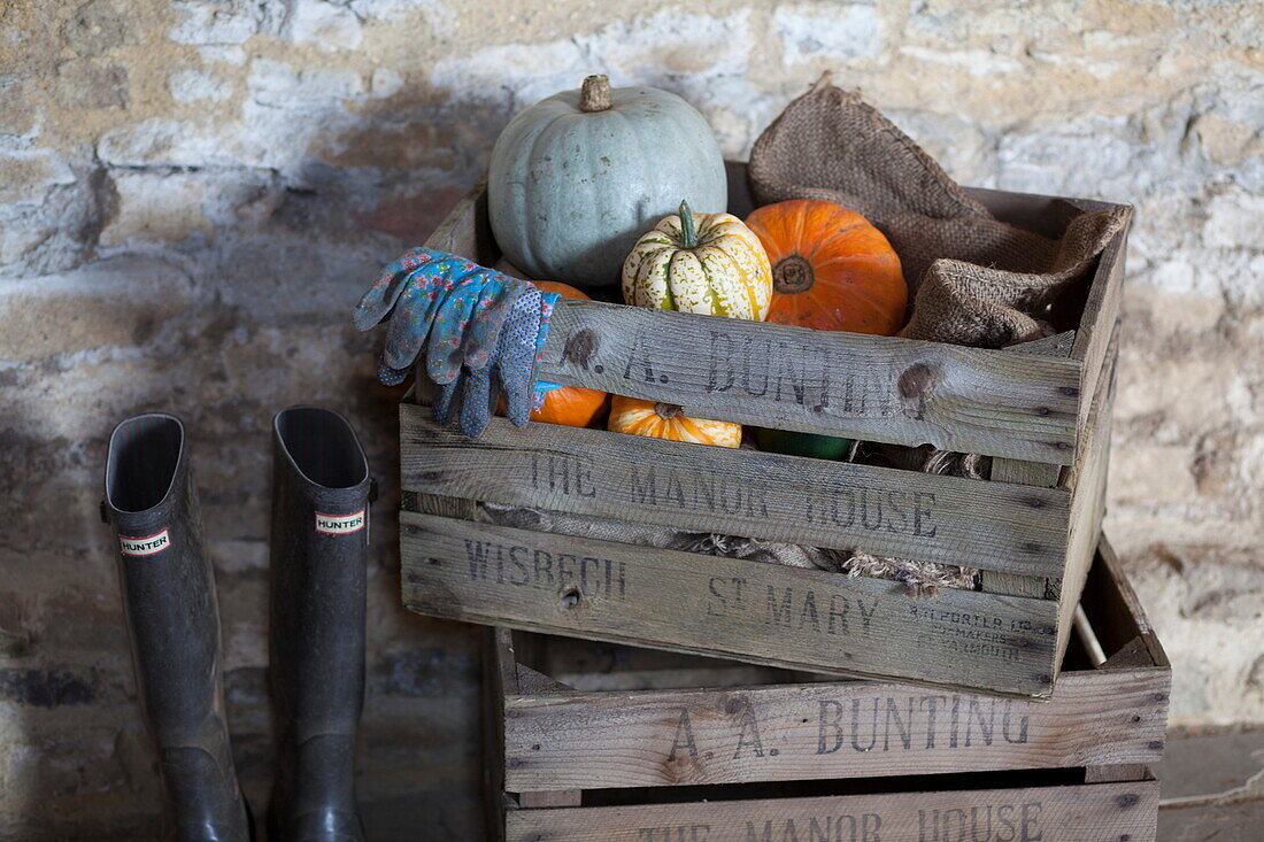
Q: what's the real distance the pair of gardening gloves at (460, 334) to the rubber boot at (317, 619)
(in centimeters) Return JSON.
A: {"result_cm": 41.7}
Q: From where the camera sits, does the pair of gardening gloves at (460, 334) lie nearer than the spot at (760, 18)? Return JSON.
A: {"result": true}
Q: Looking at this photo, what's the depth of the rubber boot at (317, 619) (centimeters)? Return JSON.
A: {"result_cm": 180.4}
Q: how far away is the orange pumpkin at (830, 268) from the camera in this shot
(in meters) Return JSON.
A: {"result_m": 1.736}
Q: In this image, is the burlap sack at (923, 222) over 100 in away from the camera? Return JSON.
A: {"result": false}
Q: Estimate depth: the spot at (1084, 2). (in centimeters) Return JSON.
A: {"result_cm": 195.9}
